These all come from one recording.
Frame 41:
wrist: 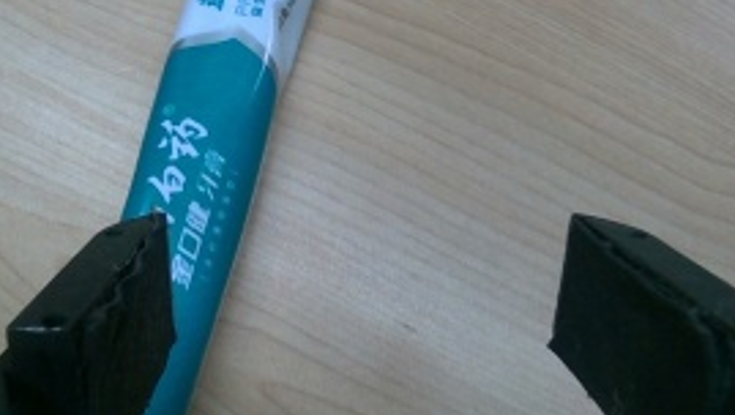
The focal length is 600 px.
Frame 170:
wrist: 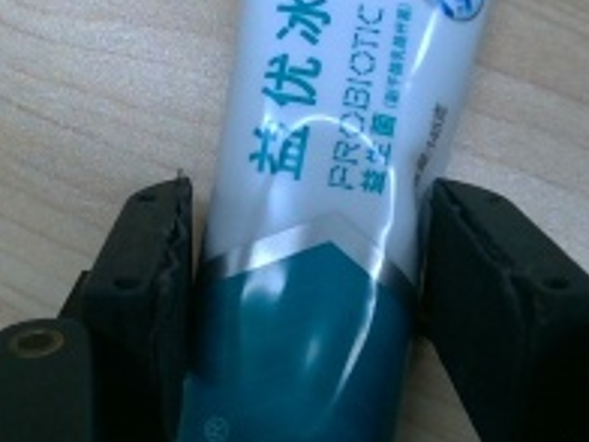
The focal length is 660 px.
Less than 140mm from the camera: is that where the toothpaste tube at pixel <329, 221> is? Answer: yes
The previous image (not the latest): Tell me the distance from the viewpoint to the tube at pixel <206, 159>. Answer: 154mm
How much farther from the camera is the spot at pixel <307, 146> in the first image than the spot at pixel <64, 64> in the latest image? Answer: 69mm
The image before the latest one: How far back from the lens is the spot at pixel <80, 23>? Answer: 185mm
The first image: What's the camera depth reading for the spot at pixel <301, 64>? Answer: 191mm
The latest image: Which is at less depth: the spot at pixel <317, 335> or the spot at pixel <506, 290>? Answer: the spot at pixel <506, 290>
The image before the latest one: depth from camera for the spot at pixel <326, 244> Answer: 175mm
